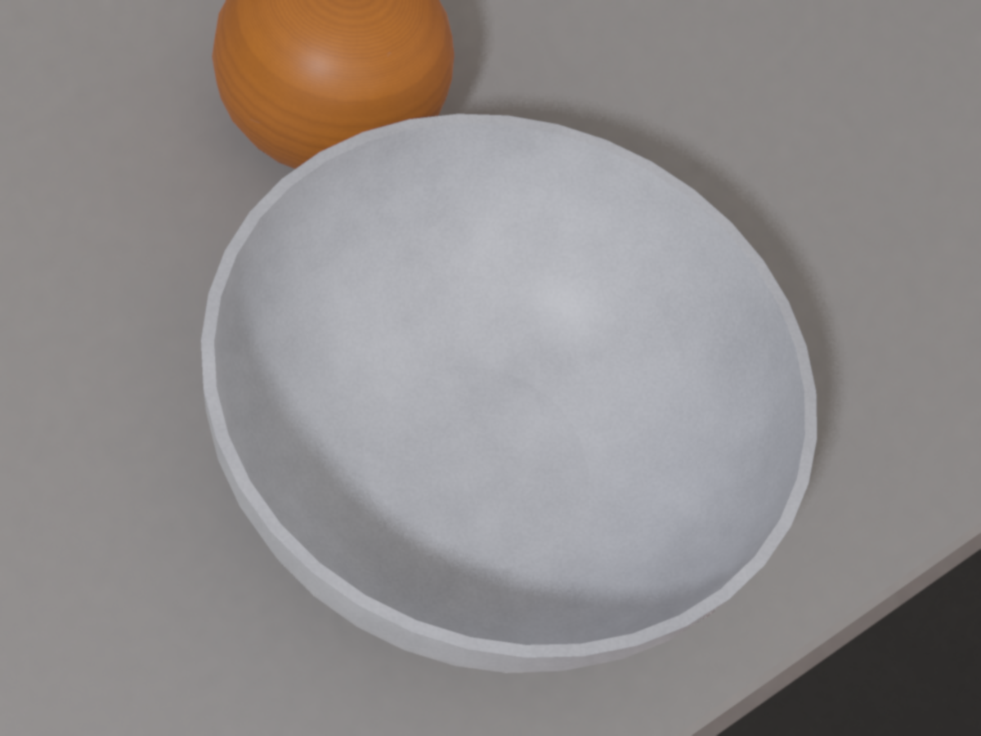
[request] What distance is there between the spot at (270, 214) and the spot at (619, 271), in metres?
[reply] About 0.100 metres.
[request] Next, the distance between the bowl @ (506, 392) and the spot at (950, 69). Give it in metres.
[reply] About 0.196 metres.
[request] Determine whether the spot at (950, 69) is positioned farther from the camera than the spot at (398, 607).
[reply] Yes.
[request] Work out how far the bowl @ (506, 392) is from the camera's viewpoint. Give it in metres.
[reply] About 0.585 metres.
